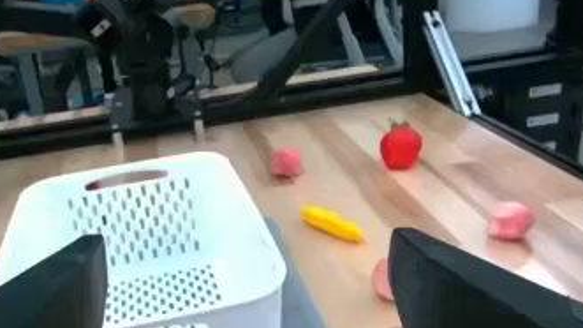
In this photo, of pixel column 441, row 36 and pixel column 147, row 297, the one closer to the camera is pixel column 147, row 297.
Comparing pixel column 37, row 82 and pixel column 73, row 141, the more distant object is pixel column 37, row 82.
The distance from the camera to pixel column 134, row 39 is 67.1cm.
In camera coordinates, pixel column 155, row 177 has a depth of 42.1cm.
Looking through the camera, pixel column 527, row 270 is about 42.2cm away.
